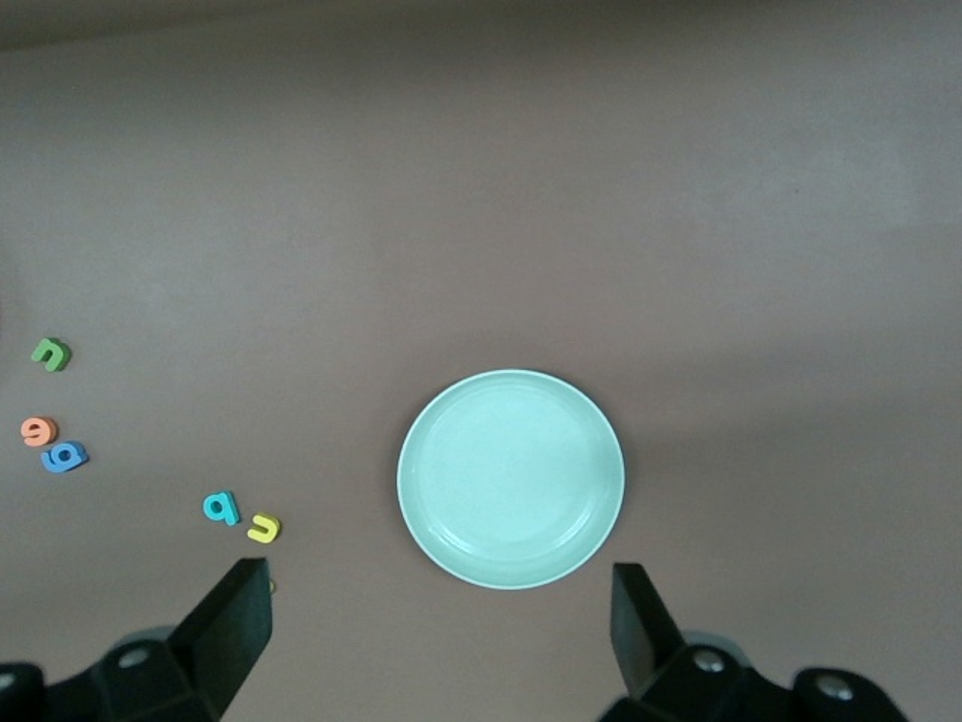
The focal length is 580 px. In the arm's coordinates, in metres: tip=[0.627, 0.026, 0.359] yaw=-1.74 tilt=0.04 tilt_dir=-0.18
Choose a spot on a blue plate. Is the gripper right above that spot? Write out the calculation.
Blue plate: at (513, 465)
Spot straight below the gripper: (468, 399)
Error right in the picture ≈ 0.040 m
Error up in the picture ≈ -0.062 m
Picture right, in the arm's axes = (cos(yaw), sin(yaw)) = (cos(-1.74), sin(-1.74)) = (-0.168, -0.986)
Picture up, in the arm's axes = (-sin(yaw), cos(yaw)) = (0.986, -0.168)
Move = error right × picture right + error up × picture up = 0.040 × (-0.168, -0.986) + (-0.062) × (0.986, -0.168) = (-0.068, -0.029) m
Target = tip + move = (0.627, 0.026) + (-0.068, -0.029) = (0.559, -0.003) m
Length of the move = √((-0.068)² + (-0.029)²) = 0.074 m
Lined up (within 0.02 m)? 0.074 ≥ 0.02, so no
